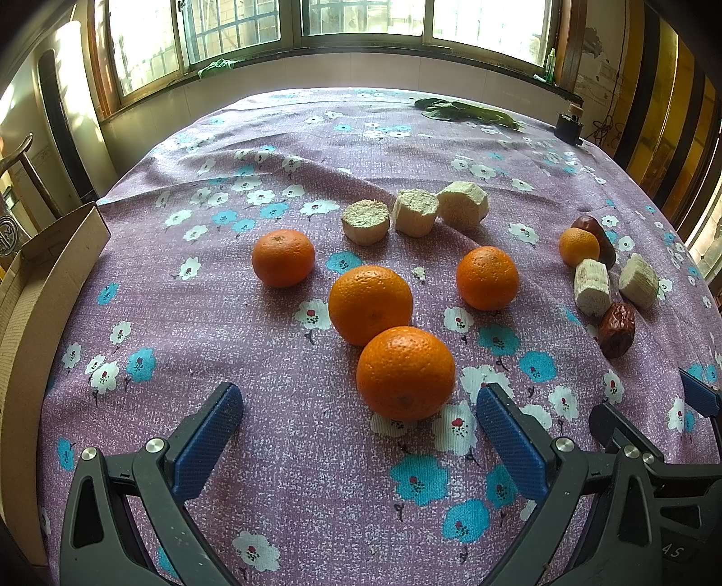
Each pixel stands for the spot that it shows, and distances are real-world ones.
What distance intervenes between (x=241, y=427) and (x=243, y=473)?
0.069 feet

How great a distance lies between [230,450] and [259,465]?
15 mm

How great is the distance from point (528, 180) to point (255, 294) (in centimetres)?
28.6

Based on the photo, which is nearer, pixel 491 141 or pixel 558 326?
pixel 558 326

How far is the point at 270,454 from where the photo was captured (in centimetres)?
9.5

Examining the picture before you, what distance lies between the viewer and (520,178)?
0.783ft

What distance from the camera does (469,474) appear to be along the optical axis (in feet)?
0.294

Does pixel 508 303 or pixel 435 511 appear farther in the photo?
pixel 508 303

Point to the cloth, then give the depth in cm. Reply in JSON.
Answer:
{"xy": [191, 314], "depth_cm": 13.7}

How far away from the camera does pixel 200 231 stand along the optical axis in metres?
0.183

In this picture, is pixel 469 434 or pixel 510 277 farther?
pixel 510 277

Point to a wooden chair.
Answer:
(21, 157)

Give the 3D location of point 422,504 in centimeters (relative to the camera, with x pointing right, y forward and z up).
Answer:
(2.3, 8.3, -7.6)

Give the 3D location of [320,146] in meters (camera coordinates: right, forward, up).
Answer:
(-0.043, 0.260, 0.168)

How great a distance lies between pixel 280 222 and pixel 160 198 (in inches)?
6.19

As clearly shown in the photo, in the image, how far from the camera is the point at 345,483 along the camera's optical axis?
9.0cm

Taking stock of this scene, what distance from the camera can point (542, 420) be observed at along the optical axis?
0.100m

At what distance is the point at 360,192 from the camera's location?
0.192 meters

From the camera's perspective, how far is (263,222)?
0.185 metres

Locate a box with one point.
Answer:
[50,271]
